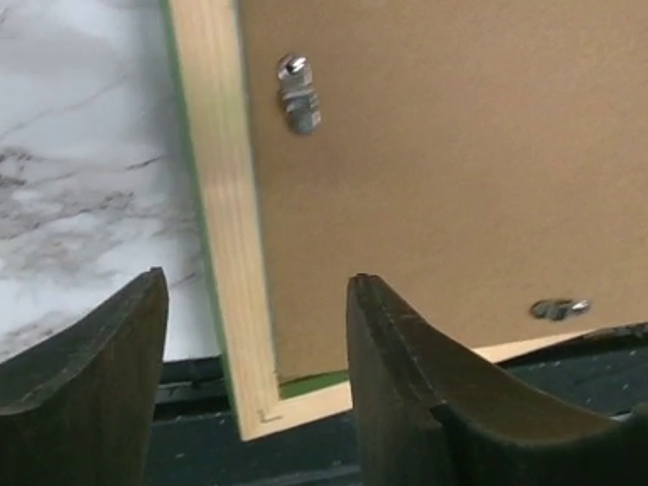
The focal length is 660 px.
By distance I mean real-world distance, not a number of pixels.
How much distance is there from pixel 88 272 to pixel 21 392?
4.89 inches

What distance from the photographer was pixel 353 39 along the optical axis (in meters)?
0.178

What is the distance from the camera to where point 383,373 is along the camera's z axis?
9.8 centimetres

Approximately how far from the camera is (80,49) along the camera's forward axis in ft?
0.542

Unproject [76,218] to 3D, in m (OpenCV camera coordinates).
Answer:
(-0.072, -0.007, 0.190)

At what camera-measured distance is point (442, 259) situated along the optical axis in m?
0.227

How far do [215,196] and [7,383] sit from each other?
104 millimetres

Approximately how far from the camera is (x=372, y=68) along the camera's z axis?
0.606 ft

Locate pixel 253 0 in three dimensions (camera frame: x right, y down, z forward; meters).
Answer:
(-0.018, -0.062, 0.164)

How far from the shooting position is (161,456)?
25.5 centimetres

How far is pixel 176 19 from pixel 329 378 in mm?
137

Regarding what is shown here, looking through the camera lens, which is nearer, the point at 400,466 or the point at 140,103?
the point at 400,466

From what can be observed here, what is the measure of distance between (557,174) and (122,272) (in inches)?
5.74

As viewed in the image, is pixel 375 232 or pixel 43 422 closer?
pixel 43 422

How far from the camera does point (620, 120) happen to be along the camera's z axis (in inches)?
8.67

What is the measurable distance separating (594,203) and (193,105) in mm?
146

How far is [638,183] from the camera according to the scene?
23.6 cm

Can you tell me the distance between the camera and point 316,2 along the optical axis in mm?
170

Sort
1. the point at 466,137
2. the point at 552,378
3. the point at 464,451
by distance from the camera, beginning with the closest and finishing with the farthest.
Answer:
the point at 464,451, the point at 466,137, the point at 552,378

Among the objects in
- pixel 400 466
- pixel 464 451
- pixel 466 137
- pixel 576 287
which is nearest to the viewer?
pixel 464 451

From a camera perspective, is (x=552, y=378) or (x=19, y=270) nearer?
(x=19, y=270)

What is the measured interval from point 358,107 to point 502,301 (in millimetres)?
98

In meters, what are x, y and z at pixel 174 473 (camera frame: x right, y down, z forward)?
(-0.059, 0.090, 0.262)
